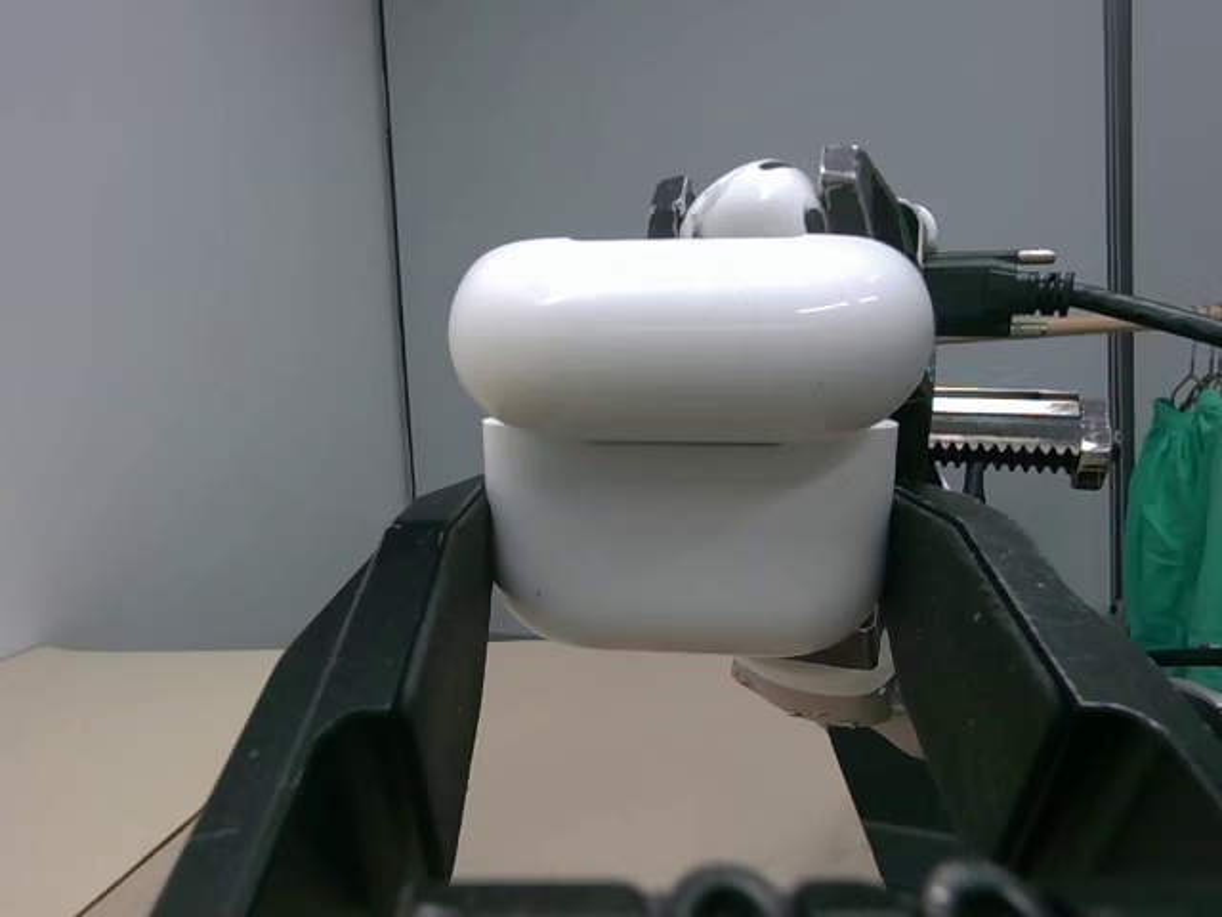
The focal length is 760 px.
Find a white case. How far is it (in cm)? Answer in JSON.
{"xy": [690, 478], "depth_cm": 8.6}
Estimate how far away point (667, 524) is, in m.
0.088
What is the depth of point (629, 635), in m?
0.092
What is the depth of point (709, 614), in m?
0.089
